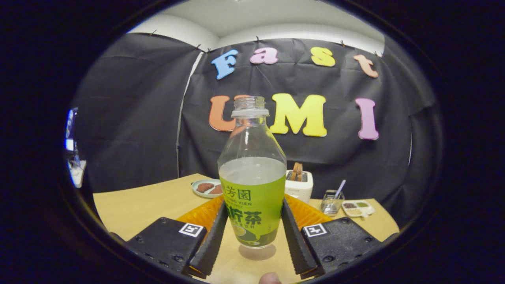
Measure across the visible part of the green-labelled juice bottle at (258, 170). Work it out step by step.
Actual span: about 5.7 cm
Endpoints: (220, 179), (286, 165)
Apparent span = sqrt((286 - 220)^2 + (179 - 165)^2) = 67 px
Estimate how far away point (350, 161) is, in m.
0.559
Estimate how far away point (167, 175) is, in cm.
78.6
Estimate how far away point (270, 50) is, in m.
0.737
